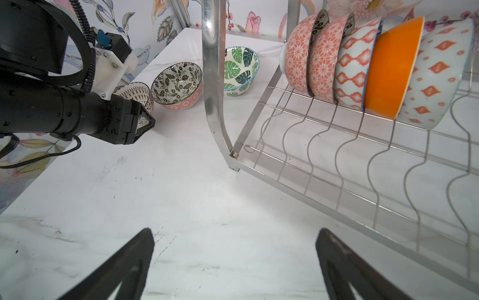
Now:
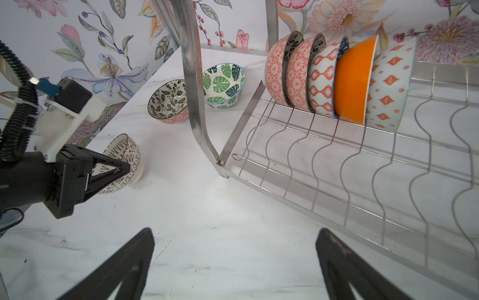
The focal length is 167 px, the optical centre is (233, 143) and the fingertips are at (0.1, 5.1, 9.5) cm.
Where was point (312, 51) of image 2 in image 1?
[343, 33]
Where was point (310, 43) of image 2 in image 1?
[342, 23]
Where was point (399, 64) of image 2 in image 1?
[450, 49]
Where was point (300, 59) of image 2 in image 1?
[330, 41]
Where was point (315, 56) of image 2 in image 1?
[346, 39]
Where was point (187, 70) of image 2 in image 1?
[207, 42]
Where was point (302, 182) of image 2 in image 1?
[325, 179]
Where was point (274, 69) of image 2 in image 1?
[298, 52]
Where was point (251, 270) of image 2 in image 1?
[264, 271]
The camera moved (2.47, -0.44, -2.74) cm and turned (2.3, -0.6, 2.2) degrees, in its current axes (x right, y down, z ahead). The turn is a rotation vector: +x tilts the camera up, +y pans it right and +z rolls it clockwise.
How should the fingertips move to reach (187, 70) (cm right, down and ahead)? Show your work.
Match in image 1: (207, 42)
Lens distortion: small
Without the rotation = (207, 42) rotated by (-2.3, 0.6, -2.2) degrees = (206, 52)
Parallax in x = 206 - 187 = 19 px
Pixels from centre = 206 - 233 = -27 px
Depth = (focal length · move right - pixels from centre · move ahead) / parallax = (167 · 2.47 - (-27) · (-2.74)) / 19 = (412.49 - 73.98) / 19 = 338.51 / 19 = 17.8 cm
Right of the camera ≈ -4.9 cm
Down from the camera ≈ -7.3 cm
Offset = (right, down, depth) - fingertips = (-4.9, -7.3, 17.8) - (0.1, 5.1, 9.5) = (-5.0, -12.4, 8.3) cm
Is that point where the fingertips would close? no
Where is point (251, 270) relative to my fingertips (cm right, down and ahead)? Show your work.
Match in image 1: (264, 271)
Lens distortion: small
Without the rotation = (264, 271) rotated by (-2.3, 0.6, -2.2) degrees = (272, 281)
Parallax in x = 272 - 251 = 21 px
Pixels from centre = 272 - 233 = 39 px
Depth = (focal length · move right - pixels from centre · move ahead) / parallax = (167 · 2.47 - 39 · (-2.74)) / 21 = (412.49 - (-106.86)) / 21 = 519.35 / 21 = 24.7 cm
Right of the camera ≈ 2.6 cm
Down from the camera ≈ 17.4 cm
Offset = (right, down, depth) - fingertips = (2.6, 17.4, 24.7) - (0.1, 5.1, 9.5) = (2.5, 12.3, 15.2) cm
Is that point where the fingertips would close? no
